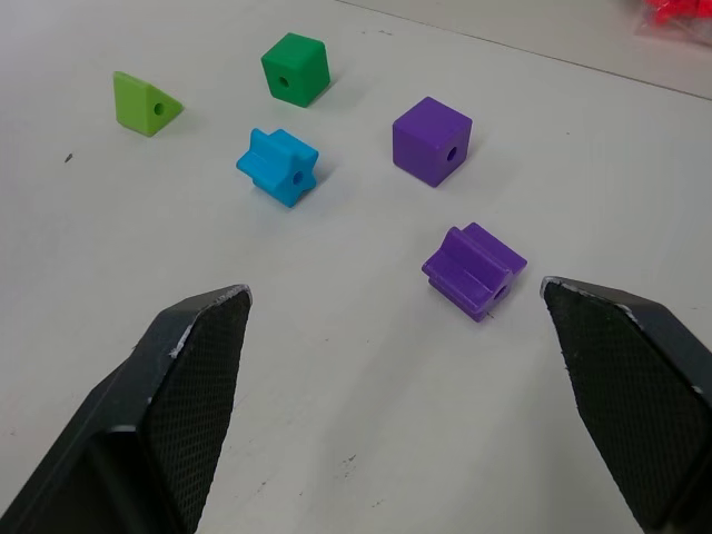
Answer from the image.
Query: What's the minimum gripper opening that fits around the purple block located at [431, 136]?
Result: ~4.1 centimetres
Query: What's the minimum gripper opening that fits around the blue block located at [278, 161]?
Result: ~3.8 centimetres
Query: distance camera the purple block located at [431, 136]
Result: ~20.6 centimetres
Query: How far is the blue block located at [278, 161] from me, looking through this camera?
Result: ~21.2 centimetres
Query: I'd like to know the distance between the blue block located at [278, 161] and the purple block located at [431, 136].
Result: ~7.4 centimetres
